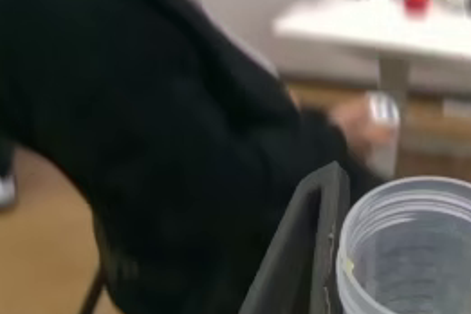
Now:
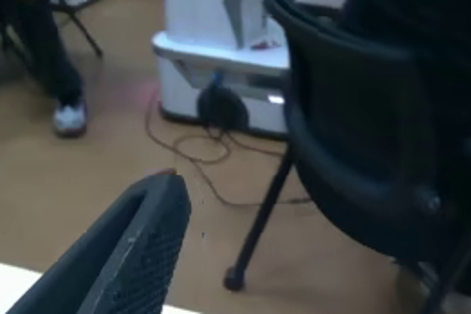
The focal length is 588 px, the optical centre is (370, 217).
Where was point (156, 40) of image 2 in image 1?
hidden
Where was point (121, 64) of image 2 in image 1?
hidden
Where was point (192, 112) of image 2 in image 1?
hidden
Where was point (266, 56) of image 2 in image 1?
hidden
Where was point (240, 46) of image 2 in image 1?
hidden
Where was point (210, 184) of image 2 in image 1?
hidden
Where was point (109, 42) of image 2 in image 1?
hidden
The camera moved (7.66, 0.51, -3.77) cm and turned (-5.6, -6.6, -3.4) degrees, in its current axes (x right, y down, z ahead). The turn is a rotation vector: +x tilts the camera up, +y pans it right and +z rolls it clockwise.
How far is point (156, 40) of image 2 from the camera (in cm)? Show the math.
In image 1: hidden, so can't triangulate
Depth by eye ≈ 201.9 cm
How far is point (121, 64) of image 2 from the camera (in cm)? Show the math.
In image 1: hidden, so can't triangulate
Depth by eye ≈ 250.7 cm
